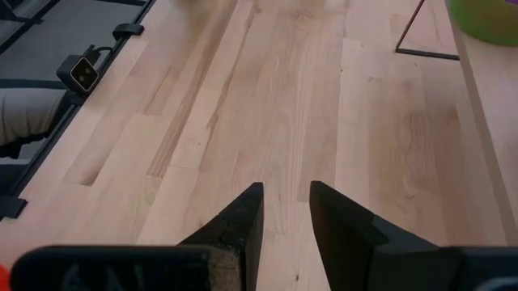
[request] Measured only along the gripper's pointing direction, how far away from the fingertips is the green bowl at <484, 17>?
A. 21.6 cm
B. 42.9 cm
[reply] A
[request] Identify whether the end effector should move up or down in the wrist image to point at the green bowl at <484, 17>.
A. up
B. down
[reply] A
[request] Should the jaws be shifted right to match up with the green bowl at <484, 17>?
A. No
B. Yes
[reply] B
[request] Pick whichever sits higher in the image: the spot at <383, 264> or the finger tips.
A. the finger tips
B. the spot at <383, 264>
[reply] A
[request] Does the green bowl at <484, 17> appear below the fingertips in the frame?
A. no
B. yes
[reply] A
